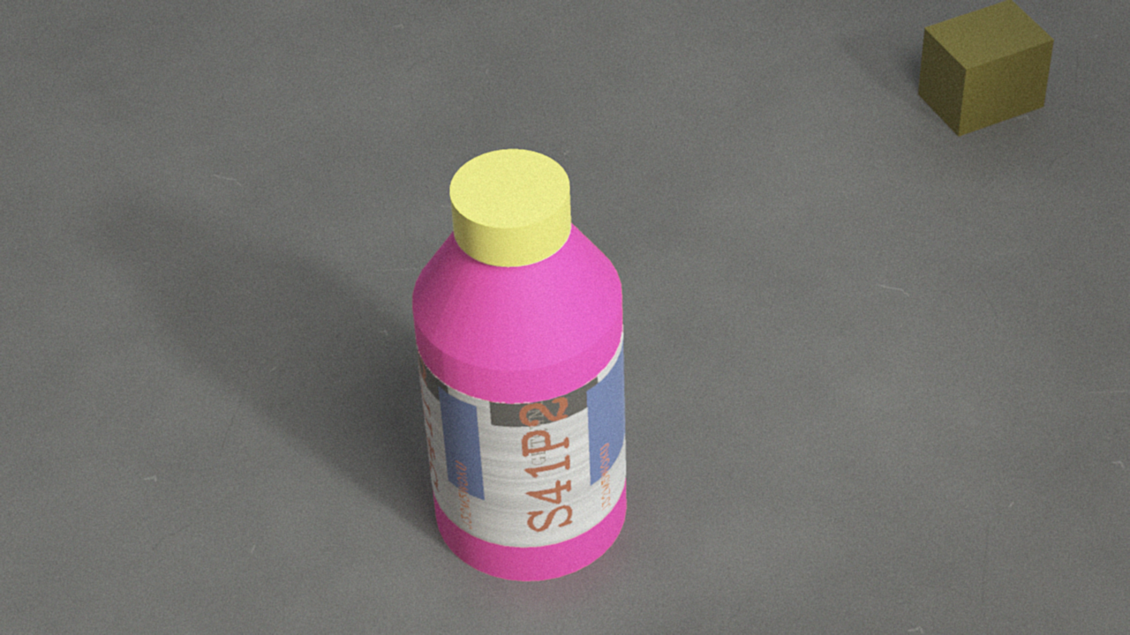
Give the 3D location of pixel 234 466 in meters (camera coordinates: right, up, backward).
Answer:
(-0.098, -0.044, -0.654)

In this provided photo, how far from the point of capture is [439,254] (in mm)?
573

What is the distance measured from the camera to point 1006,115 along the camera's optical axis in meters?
0.76

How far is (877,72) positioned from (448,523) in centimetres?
25.7

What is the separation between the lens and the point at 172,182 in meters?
0.75

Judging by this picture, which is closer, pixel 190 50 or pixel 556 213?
pixel 556 213

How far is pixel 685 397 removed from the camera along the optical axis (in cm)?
66.8

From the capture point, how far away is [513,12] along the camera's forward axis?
810 mm

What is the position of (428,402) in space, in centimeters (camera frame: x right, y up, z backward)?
(-3.6, -2.3, -59.0)

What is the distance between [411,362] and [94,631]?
0.13 meters

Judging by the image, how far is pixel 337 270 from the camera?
2.341 ft

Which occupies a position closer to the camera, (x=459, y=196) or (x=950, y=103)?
(x=459, y=196)

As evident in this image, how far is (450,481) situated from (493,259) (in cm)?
8.0

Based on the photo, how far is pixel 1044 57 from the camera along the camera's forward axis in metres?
0.74

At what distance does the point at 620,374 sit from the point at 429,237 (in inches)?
5.97

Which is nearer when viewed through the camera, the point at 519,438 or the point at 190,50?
the point at 519,438

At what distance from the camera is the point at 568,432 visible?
0.58 metres
